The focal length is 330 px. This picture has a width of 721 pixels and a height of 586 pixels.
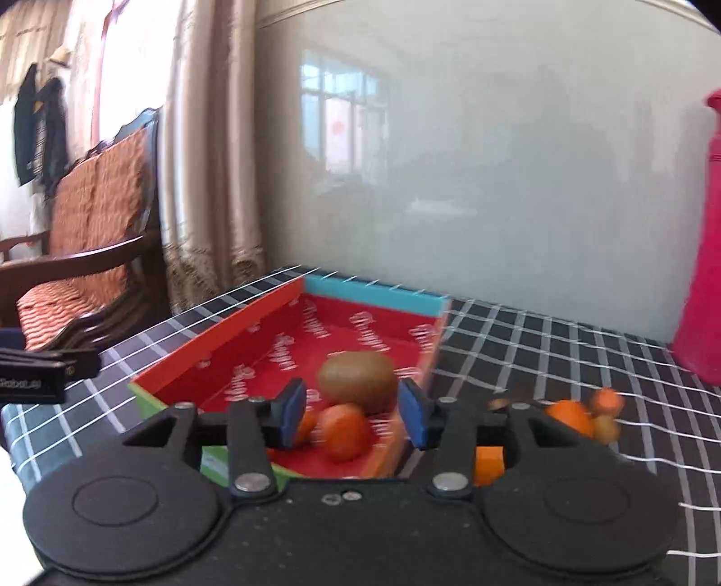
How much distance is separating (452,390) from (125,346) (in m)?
0.364

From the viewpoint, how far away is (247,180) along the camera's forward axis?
23.35 inches

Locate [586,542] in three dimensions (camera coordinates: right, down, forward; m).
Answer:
(0.037, 0.038, 0.033)

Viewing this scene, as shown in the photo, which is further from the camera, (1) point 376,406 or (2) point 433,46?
(2) point 433,46

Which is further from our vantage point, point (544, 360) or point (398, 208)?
point (398, 208)

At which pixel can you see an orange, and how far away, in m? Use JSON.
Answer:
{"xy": [345, 433], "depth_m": 0.206}

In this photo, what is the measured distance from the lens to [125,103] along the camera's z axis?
1063 mm

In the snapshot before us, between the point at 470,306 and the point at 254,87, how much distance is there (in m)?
0.615

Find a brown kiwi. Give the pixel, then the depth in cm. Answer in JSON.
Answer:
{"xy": [358, 380], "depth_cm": 23.7}

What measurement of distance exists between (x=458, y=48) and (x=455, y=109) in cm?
10.8

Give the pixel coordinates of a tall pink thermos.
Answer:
(703, 270)

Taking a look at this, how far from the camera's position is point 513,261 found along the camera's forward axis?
45.7 cm

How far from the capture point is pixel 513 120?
38.6 cm

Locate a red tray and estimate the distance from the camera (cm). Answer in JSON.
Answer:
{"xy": [216, 356], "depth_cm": 26.6}

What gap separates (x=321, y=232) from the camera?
0.621 meters

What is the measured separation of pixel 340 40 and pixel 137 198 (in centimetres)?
57.7

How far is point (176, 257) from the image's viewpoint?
612 mm

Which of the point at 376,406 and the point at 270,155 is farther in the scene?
the point at 270,155

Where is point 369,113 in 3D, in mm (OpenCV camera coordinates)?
(26, -320, 495)

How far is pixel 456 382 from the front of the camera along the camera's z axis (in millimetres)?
295

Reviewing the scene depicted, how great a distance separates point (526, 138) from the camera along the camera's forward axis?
38.7cm
